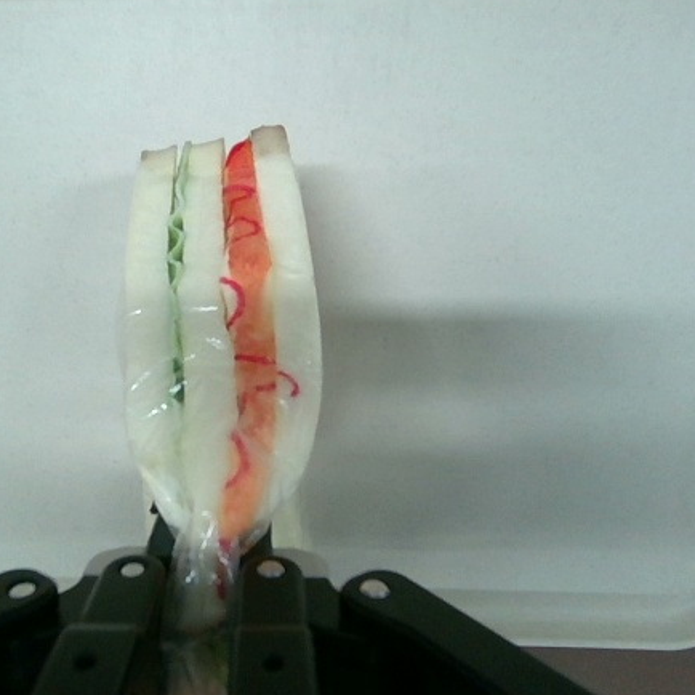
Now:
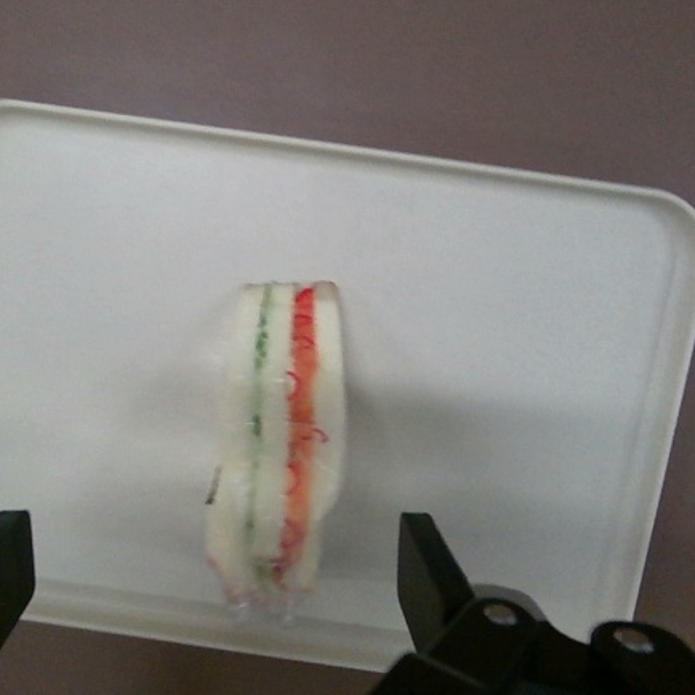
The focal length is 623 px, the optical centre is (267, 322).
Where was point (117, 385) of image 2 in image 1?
[58, 329]
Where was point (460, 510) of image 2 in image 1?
[520, 430]
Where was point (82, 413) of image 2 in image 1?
[22, 371]
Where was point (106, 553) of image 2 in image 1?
[83, 537]
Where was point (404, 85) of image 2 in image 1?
out of view
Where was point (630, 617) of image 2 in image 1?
out of view
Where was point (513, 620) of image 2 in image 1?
on the gripper
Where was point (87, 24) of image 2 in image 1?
out of view
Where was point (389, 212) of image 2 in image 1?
[377, 41]
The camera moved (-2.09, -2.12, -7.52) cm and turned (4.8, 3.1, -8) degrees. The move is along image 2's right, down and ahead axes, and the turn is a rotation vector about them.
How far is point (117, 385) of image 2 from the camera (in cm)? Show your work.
Match in image 1: (58, 329)
Lens distortion: small
With the camera's turn undone = (58, 329) rotated by (-4.8, -3.1, 8) degrees = (17, 350)
Shift in x = 17 - 117 = -100 px
Pixels from centre = 17 - 267 = -250 px
Depth = (focal length × move right - pixels from centre × move ahead) / shift = (623 × (-2.09) - (-250) × (-7.52)) / (-100) = (-1302.07 - 1880) / (-100) = -3182.07 / (-100) = 31.8 cm
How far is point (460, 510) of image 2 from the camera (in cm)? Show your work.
Match in image 1: (520, 430)
Lens distortion: small
With the camera's turn undone = (520, 430) rotated by (-4.8, -3.1, 8) degrees = (465, 514)
Shift in x = 465 - 460 = 5 px, too small to triangulate
Estimated depth ≈ 31.8 cm
